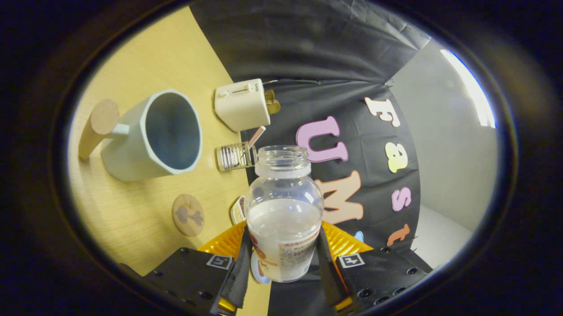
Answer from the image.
[request] Compute the depth of the cream toaster @ (240, 104) in camera coordinates. Measure in cm.
[reply] Approximately 40.8 cm
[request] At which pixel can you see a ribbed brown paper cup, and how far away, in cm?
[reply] No ribbed brown paper cup in view, so I can't say.
[request] Find the depth of the spot at (187, 203). Measure in cm.
[reply] Approximately 17.8 cm
[request] Give the pixel coordinates of the round wooden coaster.
[reply] (188, 215)
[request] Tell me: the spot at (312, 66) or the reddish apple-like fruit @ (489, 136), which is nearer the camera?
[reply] I don't see the reddish apple-like fruit anywhere in the frame.
